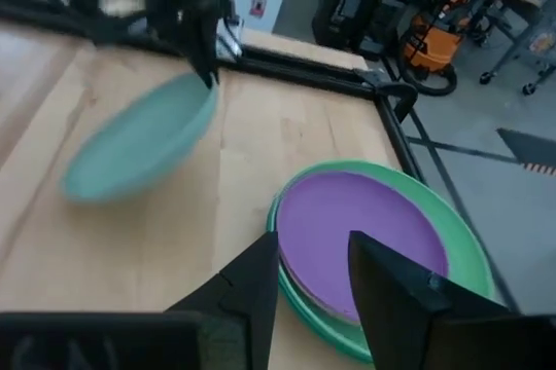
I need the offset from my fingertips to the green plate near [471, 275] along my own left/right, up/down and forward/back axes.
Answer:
7.8 inches right, 6.4 inches down and 8.2 inches forward in the hand's frame.
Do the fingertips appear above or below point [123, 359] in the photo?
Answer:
In the photo, the fingertips are above point [123, 359].
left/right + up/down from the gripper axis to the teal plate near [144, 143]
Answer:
The sideways and vertical offset from the gripper's axis to the teal plate near [144, 143] is 6.2 inches left and 1.0 inches down.
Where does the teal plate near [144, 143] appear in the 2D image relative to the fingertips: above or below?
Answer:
The teal plate near [144, 143] appears above the fingertips in the 2D image.
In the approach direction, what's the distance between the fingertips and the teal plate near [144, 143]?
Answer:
About 10.2 inches.
